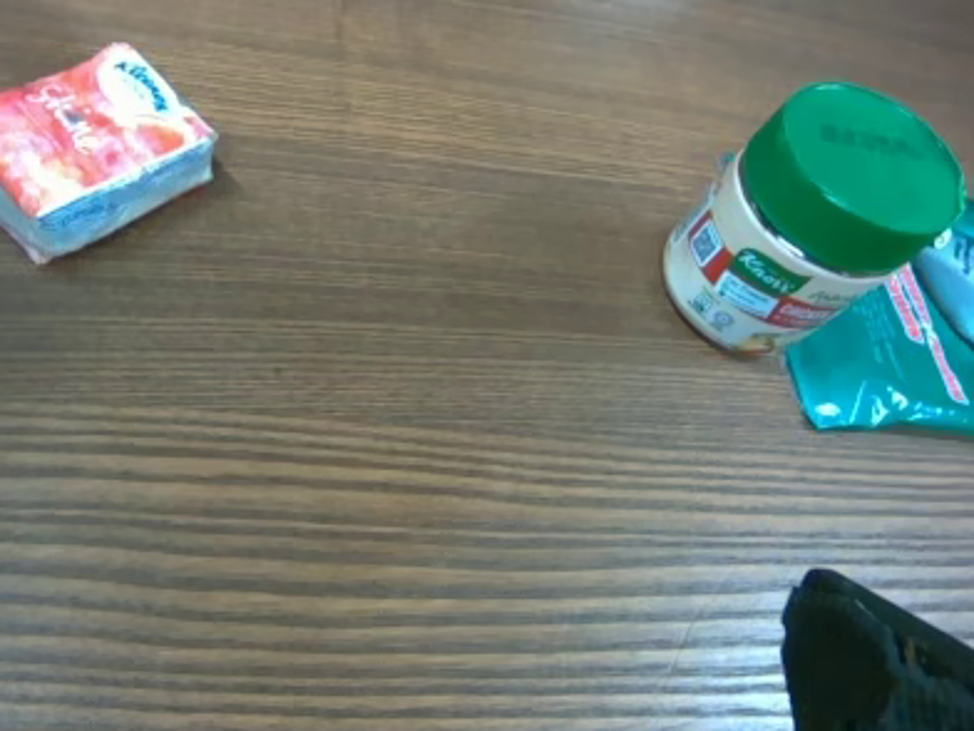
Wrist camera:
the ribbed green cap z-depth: 25.6 cm.
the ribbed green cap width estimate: 6.2 cm.
